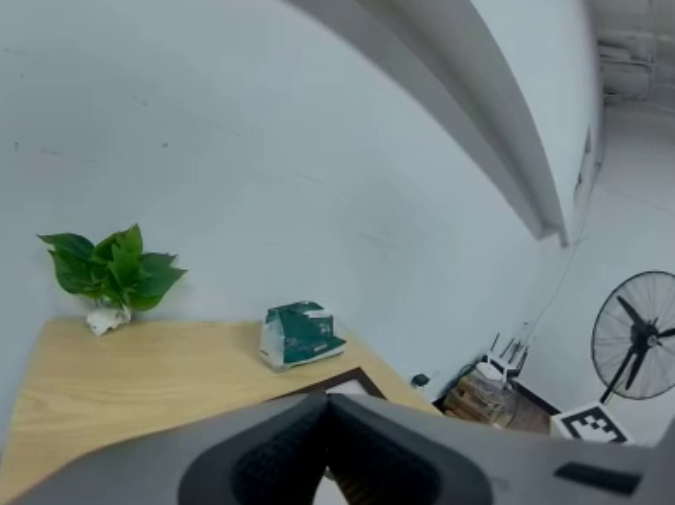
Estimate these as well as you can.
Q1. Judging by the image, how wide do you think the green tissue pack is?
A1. Approx. 107 mm.

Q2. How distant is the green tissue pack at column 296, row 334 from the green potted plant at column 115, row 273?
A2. Approx. 290 mm.

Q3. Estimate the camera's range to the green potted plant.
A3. Approx. 298 mm.

